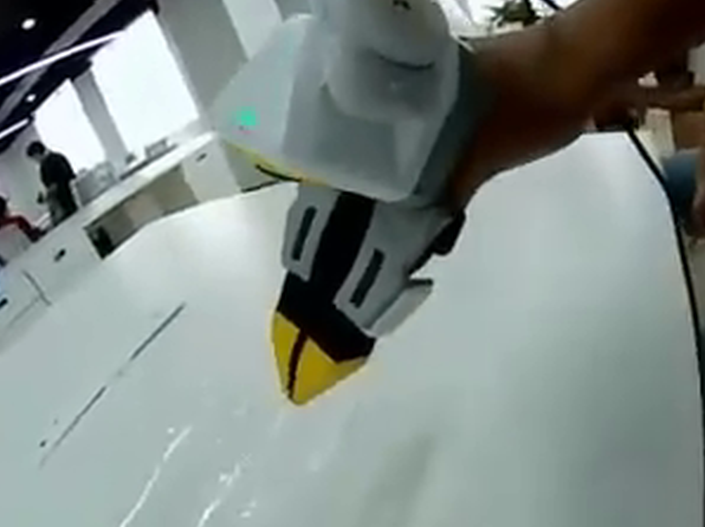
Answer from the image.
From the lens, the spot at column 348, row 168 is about 158 millimeters away.
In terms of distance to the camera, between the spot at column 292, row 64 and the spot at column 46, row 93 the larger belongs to the spot at column 46, row 93.
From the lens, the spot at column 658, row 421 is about 236 millimeters away.
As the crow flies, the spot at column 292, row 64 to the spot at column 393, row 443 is 238 millimeters.
